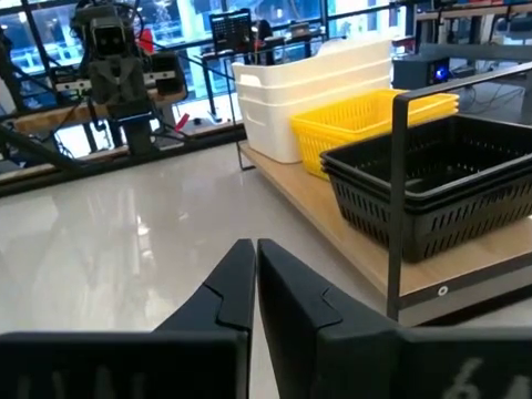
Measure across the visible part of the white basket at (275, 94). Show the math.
True span ≈ 20.7 cm
Edges: (239, 93), (388, 74)
Apparent span = √((388 - 239)² + (93 - 74)²) = 150 px
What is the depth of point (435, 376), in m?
0.037
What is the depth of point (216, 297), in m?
0.068
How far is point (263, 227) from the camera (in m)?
0.414
